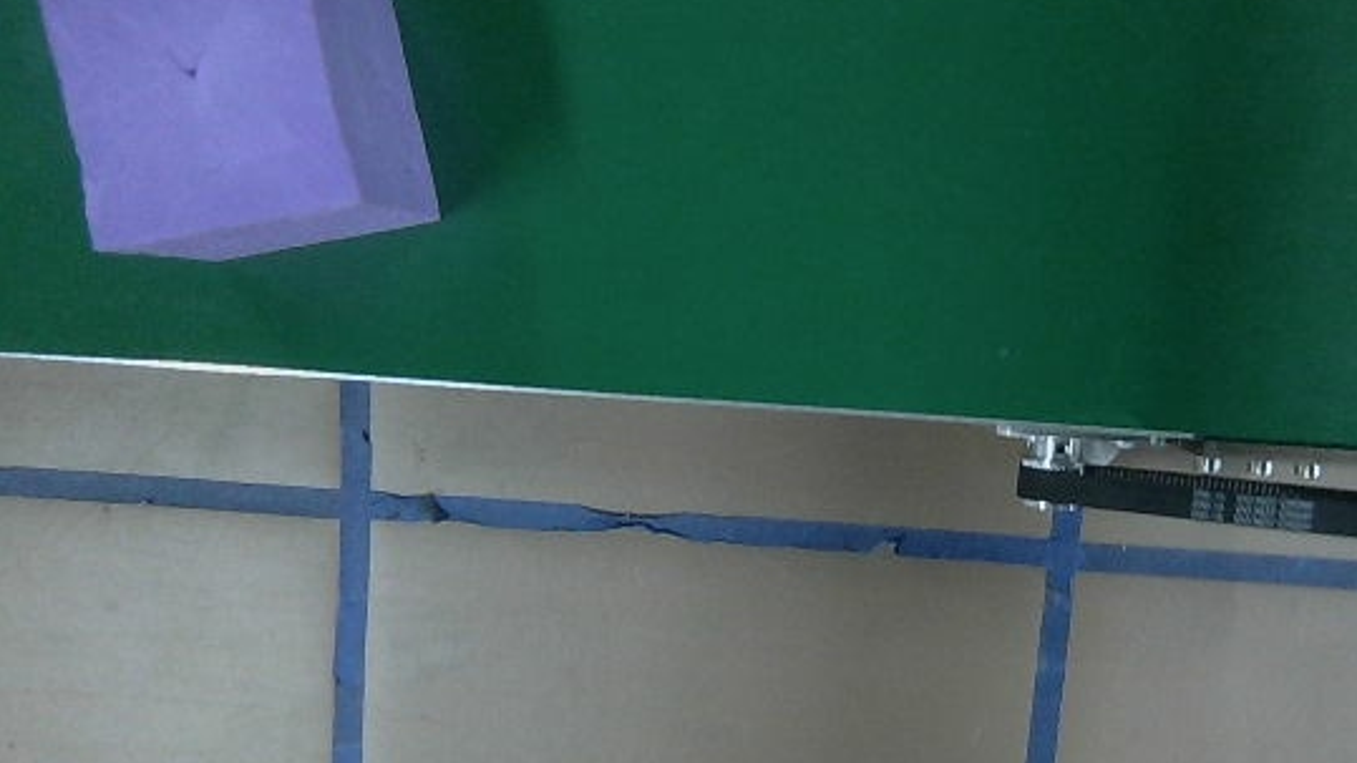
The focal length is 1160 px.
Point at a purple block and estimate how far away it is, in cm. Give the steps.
Pixel: (240, 89)
Opposite edges: (72, 130), (404, 60)
Apparent size = sqrt((404 - 72)**2 + (130 - 60)**2) = 339 px
Actual size ~ 7.7 cm
Distance from the camera = focal length * actual size / apparent size = 1160 * 7.7 / 339 = 26.3 cm
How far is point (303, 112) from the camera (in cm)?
26.1
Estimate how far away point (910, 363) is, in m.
0.313
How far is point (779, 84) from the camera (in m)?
0.304
